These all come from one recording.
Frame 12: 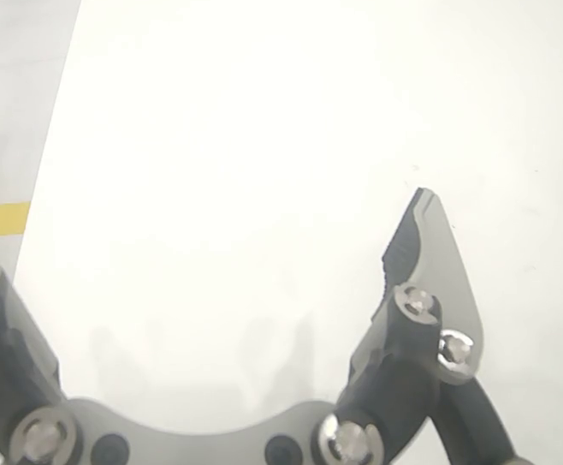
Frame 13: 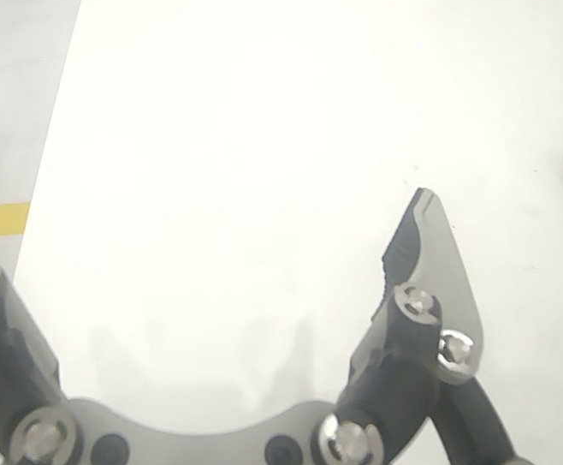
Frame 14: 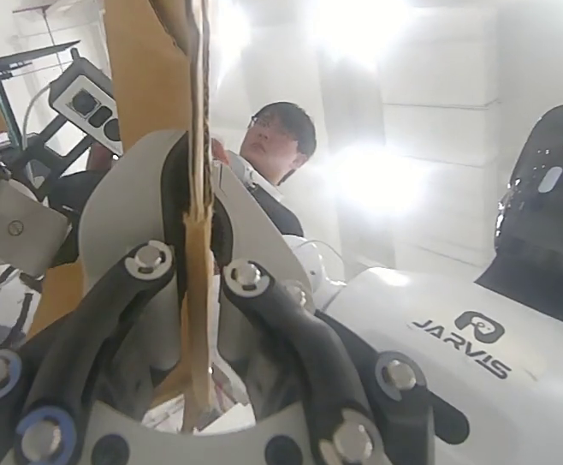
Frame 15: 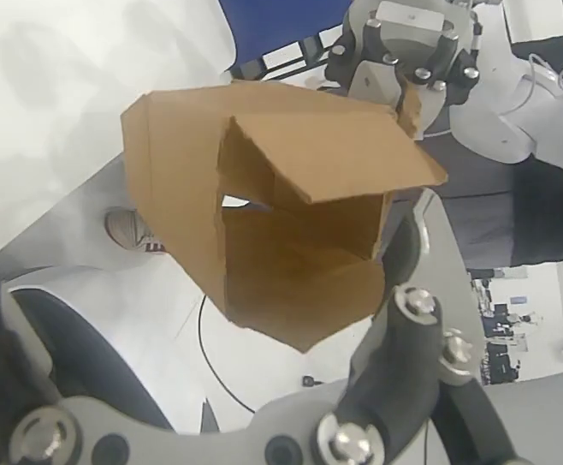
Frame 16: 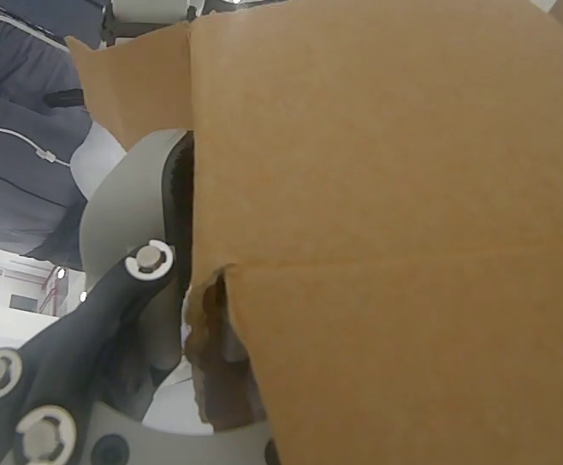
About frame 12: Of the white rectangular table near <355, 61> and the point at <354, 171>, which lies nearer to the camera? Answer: The point at <354, 171>.
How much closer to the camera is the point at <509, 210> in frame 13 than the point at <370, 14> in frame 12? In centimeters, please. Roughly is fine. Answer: 9 centimeters.
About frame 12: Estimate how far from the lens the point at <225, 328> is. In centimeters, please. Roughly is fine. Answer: 27 centimeters.
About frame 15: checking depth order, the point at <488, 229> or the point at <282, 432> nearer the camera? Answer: The point at <282, 432>.
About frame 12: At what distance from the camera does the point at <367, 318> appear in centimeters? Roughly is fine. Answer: 27 centimeters.
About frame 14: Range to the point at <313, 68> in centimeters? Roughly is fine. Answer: 536 centimeters.
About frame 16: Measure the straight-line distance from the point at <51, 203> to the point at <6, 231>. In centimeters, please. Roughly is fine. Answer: 10 centimeters.
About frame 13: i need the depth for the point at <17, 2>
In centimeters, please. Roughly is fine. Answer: 160 centimeters.
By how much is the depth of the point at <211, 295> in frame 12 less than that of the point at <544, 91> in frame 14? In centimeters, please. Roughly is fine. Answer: 331 centimeters.
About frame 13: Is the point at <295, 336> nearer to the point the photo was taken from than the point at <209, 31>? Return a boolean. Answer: True
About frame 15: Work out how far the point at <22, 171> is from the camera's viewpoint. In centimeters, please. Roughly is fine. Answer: 27 centimeters.
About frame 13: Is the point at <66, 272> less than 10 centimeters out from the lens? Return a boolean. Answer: False
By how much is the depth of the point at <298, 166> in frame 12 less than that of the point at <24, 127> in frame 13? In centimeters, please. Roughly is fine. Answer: 96 centimeters.
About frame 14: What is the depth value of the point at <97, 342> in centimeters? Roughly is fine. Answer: 7 centimeters.
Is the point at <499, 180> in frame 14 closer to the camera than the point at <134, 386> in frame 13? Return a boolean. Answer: False
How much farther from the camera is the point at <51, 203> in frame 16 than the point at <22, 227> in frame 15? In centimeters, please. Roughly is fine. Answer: 45 centimeters.
